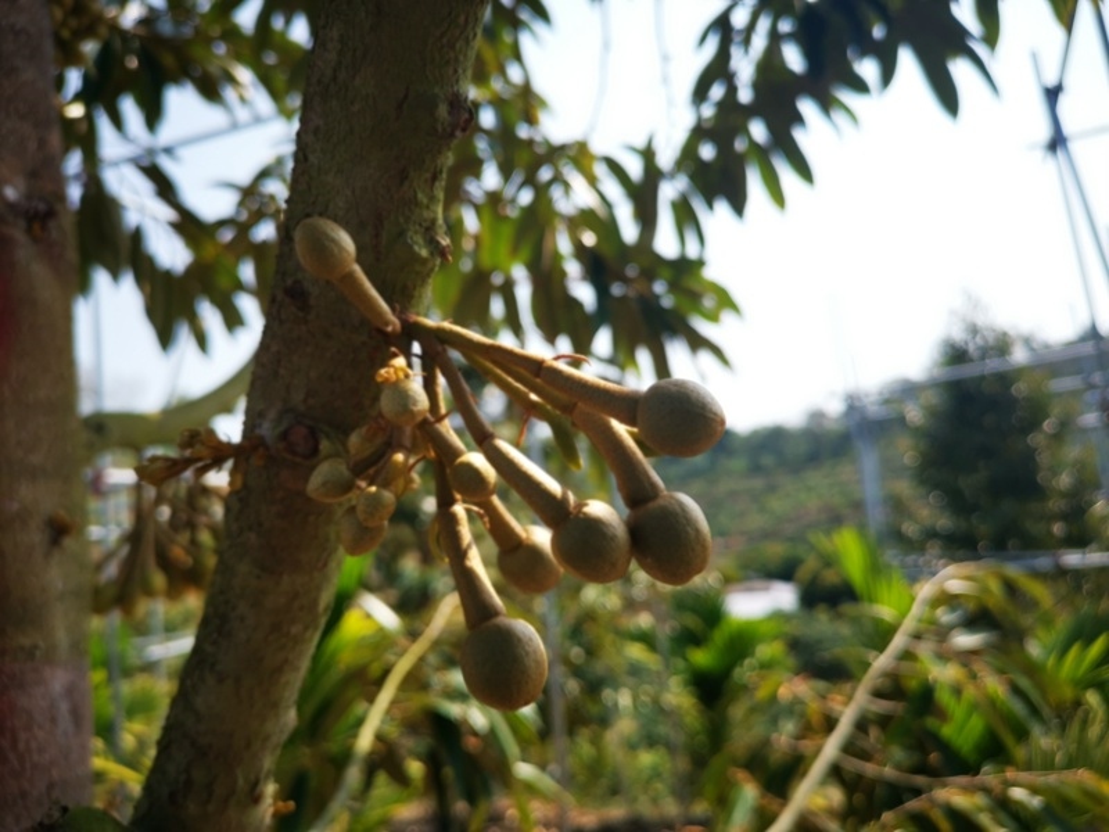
Along its longest axis, the young durian fruit @ column 634, row 408 measures 8cm.
From the image, the width of the small round fruit @ column 679, row 418 is estimated at 2cm.
From the image, the width of the brown fruit @ column 503, row 663 is estimated at 2cm.
